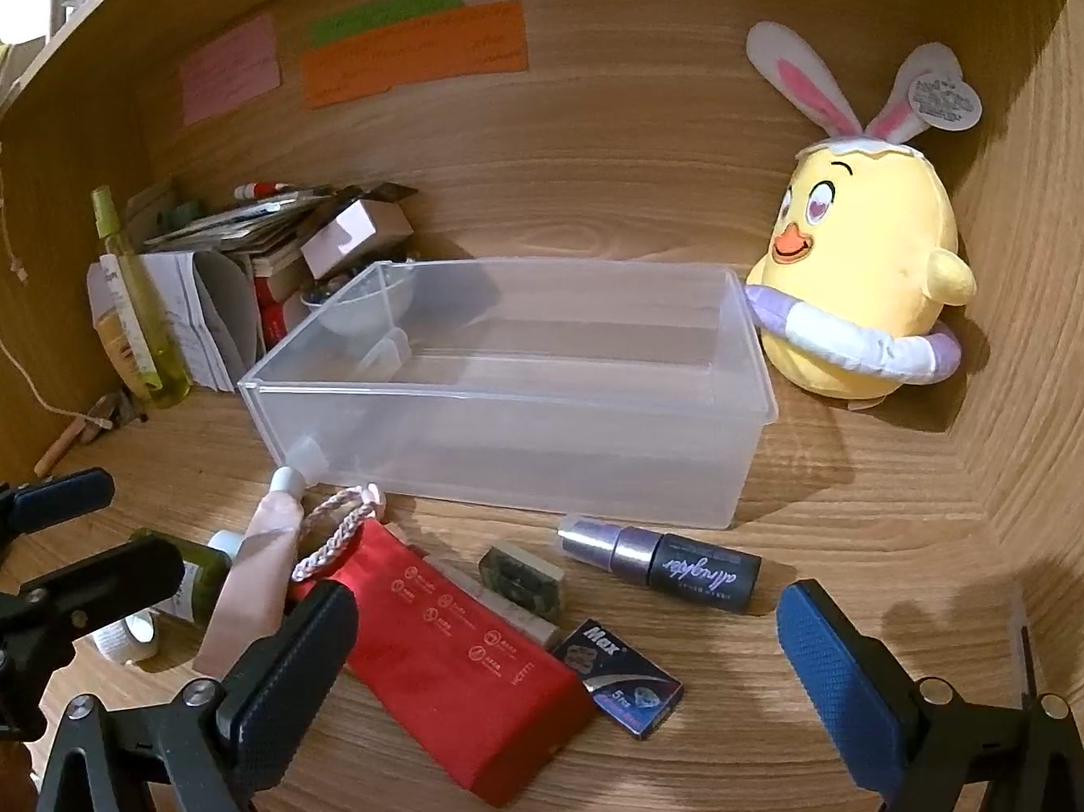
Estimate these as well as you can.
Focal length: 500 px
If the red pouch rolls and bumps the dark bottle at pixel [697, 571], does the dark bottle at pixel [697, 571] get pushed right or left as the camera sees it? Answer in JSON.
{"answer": "right"}
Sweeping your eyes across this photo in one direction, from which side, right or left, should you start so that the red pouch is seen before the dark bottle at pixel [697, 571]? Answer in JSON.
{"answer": "left"}
